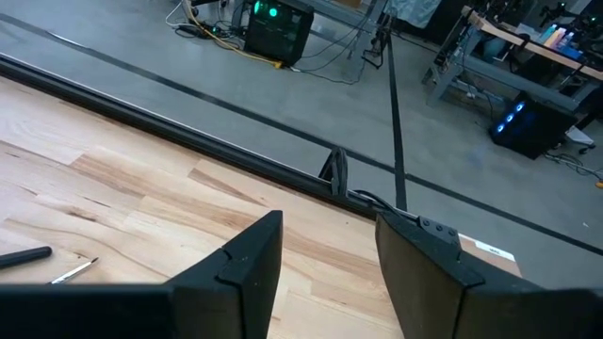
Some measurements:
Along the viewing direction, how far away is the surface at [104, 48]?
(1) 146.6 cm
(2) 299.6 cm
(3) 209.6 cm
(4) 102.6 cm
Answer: 3
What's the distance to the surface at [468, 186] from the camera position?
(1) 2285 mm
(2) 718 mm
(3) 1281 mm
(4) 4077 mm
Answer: 1
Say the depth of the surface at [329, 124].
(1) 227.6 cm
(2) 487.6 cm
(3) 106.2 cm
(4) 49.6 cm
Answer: 1
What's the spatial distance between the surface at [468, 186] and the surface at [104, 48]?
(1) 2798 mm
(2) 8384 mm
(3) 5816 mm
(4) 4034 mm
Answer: 1
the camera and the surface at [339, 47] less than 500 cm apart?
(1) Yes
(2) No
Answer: 1
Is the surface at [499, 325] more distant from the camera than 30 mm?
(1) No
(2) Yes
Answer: 2
